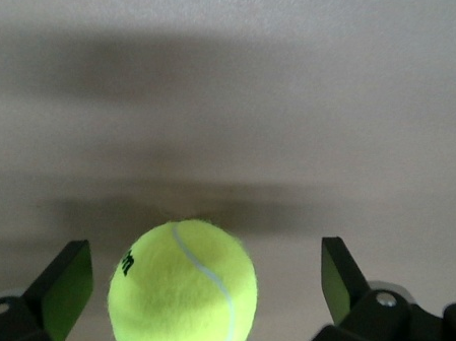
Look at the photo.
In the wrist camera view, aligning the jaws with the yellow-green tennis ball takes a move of 0.008 m left and 0.001 m down.
